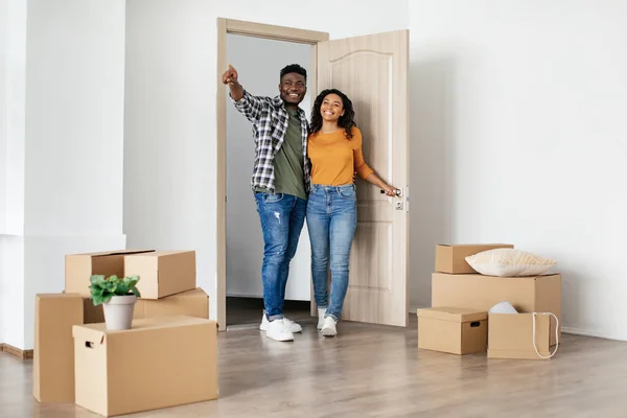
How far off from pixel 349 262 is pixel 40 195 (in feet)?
6.39

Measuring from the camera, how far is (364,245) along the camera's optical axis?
468 cm

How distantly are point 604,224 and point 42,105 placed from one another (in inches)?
122

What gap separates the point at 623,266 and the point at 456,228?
124cm

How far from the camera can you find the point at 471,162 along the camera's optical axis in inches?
195

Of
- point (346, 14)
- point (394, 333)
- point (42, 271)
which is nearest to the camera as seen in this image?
point (42, 271)

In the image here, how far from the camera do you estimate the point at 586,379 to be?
306 cm

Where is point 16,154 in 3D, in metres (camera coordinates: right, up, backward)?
(-1.48, 0.27, -3.65)

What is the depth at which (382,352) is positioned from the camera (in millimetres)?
3662

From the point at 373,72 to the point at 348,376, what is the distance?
2225 millimetres

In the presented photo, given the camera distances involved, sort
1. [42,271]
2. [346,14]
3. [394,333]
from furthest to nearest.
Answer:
[346,14] > [394,333] > [42,271]

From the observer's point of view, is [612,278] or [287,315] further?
[287,315]

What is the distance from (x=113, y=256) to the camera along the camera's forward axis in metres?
2.97

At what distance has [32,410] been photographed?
2.59 meters

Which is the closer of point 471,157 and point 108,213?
point 108,213

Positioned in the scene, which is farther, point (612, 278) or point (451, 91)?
point (451, 91)

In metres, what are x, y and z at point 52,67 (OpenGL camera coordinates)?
(-1.31, 0.71, -3.68)

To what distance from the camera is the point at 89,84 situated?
380 centimetres

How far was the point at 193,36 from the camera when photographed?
175 inches

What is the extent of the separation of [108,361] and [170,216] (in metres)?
1.94

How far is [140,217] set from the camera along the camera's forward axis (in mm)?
4254

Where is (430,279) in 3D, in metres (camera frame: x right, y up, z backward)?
(0.82, -0.50, -5.18)

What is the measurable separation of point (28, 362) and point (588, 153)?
3.19 meters
